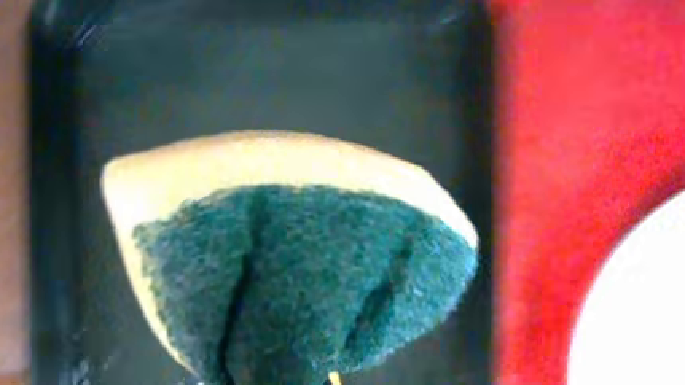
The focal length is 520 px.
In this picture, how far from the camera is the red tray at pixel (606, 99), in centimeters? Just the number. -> 24.4
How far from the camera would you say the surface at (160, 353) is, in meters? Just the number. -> 0.228
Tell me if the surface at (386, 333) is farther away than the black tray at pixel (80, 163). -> no
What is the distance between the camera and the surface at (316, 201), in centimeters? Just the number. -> 7.5
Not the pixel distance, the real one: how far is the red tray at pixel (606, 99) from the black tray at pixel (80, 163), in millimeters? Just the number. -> 237
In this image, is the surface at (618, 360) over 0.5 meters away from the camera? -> no
